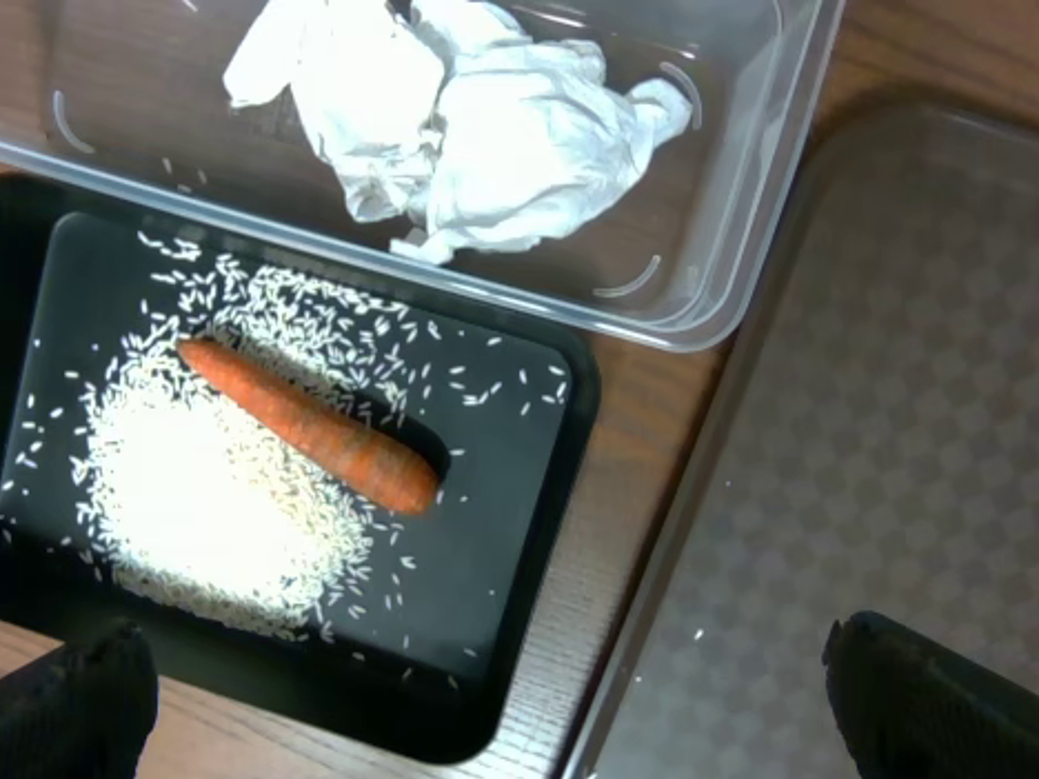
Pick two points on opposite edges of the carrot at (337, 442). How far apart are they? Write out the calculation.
Physical span ≈ 13.1 cm
Edge pixels: (177, 346), (430, 498)
Apparent span = sqrt((430 - 177)^2 + (498 - 346)^2) = 295 px
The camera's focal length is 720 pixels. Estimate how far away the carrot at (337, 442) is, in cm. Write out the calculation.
Depth = focal length * physical span / apparent span = 720 * 13.1 / 295 = 32.0 cm
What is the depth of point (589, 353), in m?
0.310
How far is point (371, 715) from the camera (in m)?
0.314
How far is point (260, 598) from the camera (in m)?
0.337
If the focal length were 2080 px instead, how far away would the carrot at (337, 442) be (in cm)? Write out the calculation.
Depth = focal length * physical span / apparent span = 2080 * 13.1 / 295 = 92.4 cm
